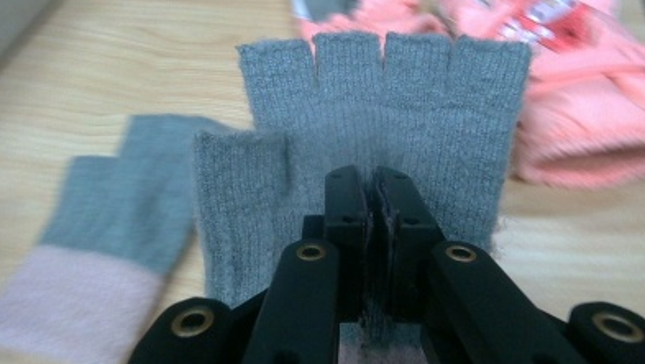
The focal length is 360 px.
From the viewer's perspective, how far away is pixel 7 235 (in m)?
0.226

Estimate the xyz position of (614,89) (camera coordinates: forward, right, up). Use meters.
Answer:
(0.175, 0.147, 0.047)

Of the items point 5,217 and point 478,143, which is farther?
point 5,217

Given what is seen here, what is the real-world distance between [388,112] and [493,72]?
0.113 feet

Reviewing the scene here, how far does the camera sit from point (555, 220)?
0.197 meters

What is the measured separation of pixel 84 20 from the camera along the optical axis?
33.0 centimetres

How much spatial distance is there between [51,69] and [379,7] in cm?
27.3

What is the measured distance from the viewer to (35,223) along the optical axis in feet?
0.747

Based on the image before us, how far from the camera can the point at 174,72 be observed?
0.284m

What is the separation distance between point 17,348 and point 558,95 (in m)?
0.313

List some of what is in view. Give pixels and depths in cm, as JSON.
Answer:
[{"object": "grey knit glove", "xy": [393, 125], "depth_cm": 12.0}]

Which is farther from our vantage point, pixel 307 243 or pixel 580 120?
pixel 580 120

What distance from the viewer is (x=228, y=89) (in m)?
0.270

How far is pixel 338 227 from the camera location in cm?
7.6

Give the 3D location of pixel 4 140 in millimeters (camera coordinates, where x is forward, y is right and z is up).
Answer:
(265, -234, 31)

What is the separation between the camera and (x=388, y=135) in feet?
0.392

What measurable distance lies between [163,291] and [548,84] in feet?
0.781

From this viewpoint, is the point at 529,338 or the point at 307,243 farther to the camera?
the point at 307,243
